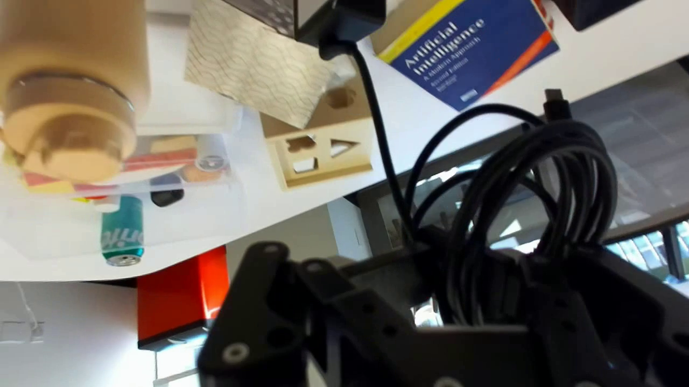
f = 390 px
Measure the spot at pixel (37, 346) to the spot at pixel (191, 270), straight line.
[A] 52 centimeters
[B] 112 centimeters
B

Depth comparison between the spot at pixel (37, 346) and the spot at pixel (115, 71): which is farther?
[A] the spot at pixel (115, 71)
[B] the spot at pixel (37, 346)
B

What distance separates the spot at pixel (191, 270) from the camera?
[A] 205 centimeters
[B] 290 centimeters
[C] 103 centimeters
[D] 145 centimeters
B

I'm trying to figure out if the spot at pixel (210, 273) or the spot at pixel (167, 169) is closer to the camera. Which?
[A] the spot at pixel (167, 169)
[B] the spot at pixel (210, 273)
A

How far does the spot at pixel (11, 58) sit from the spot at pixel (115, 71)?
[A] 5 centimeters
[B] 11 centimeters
A

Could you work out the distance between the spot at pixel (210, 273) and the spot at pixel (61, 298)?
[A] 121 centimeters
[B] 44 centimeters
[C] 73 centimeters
A

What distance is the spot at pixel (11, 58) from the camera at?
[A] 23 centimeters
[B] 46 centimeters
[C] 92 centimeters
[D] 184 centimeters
A

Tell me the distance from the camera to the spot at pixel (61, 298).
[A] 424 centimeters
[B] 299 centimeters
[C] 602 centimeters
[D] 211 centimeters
B

